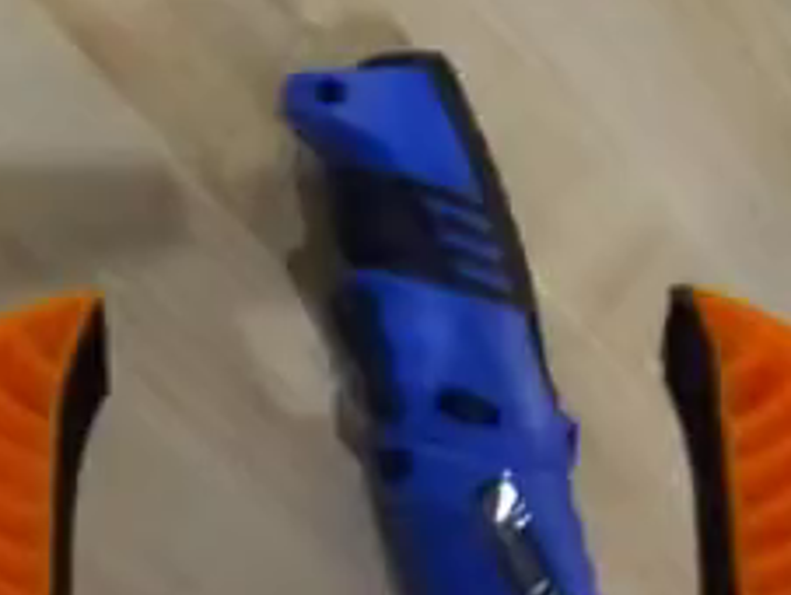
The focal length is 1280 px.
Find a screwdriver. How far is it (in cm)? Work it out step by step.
Pixel: (456, 477)
Edges: (369, 473), (574, 426)
Size in the image = √((574 − 369)² + (473 − 426)²) = 210 px
Actual size ≈ 5.4 cm
Depth = focal length × actual size / size in the image = 1280 × 5.4 / 210 = 32.9 cm
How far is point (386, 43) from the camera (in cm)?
34.0
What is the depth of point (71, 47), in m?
0.310
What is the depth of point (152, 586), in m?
0.329
